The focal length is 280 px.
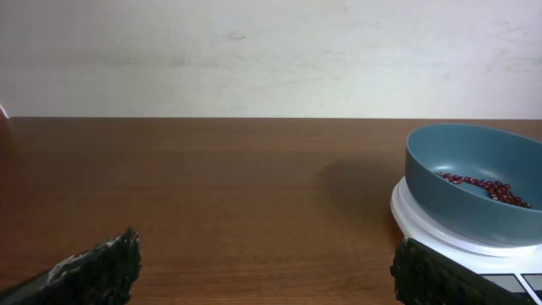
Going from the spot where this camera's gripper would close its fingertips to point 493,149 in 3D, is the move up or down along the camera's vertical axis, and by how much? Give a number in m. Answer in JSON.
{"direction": "up", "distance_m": 0.038}

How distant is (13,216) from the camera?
34.1cm

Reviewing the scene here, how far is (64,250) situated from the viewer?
0.30 meters

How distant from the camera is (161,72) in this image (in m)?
0.57

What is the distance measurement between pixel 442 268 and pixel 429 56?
61.3 centimetres

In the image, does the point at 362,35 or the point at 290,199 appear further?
the point at 362,35

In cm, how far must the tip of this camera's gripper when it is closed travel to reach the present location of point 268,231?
24.1

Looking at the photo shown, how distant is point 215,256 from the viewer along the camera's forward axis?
0.971 ft

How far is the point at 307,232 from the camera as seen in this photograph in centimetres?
32.9

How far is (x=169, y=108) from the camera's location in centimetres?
60.8

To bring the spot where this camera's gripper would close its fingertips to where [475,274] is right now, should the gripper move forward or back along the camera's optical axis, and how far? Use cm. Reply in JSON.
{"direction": "back", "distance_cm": 2.7}

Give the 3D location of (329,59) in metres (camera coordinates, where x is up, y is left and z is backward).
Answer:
(0.192, -0.118, -0.565)

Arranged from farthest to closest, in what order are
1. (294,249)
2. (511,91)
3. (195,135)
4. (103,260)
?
(511,91), (195,135), (294,249), (103,260)

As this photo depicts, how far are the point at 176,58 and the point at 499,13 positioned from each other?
2.098 ft

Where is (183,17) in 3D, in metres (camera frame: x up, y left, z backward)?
(0.258, 0.168, -0.518)

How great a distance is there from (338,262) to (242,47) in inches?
17.14

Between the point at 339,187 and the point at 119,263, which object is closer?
the point at 119,263

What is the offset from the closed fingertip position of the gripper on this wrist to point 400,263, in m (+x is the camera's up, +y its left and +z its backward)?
(-0.005, -0.047, -0.001)

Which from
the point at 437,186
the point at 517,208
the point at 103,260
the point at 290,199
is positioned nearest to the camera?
the point at 103,260

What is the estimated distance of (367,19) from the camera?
0.53m

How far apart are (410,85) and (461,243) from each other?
0.42 metres

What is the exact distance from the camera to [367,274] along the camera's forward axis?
0.28 metres

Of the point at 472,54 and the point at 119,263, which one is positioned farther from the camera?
the point at 472,54

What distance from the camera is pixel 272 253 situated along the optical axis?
0.985 feet

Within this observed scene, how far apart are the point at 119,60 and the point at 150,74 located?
0.204 feet

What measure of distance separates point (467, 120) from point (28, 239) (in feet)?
2.69

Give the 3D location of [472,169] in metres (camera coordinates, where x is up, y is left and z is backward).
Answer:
(-0.022, -0.265, -0.359)
